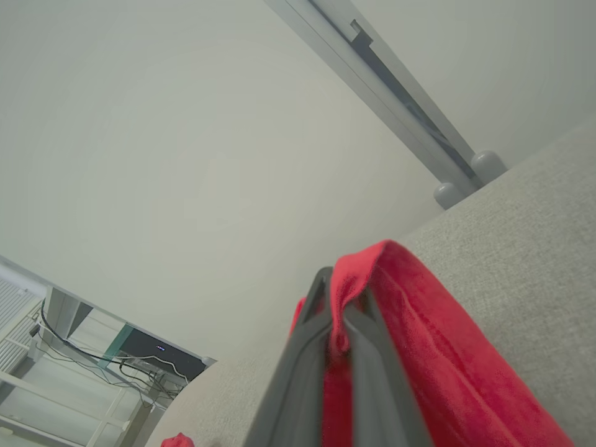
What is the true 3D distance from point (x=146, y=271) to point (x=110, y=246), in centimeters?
10.1
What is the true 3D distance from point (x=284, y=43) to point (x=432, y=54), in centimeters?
20.0
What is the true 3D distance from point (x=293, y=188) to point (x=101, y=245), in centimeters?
54.9
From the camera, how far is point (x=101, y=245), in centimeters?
81.7
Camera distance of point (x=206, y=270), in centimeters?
77.4
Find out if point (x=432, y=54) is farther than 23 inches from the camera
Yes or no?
no
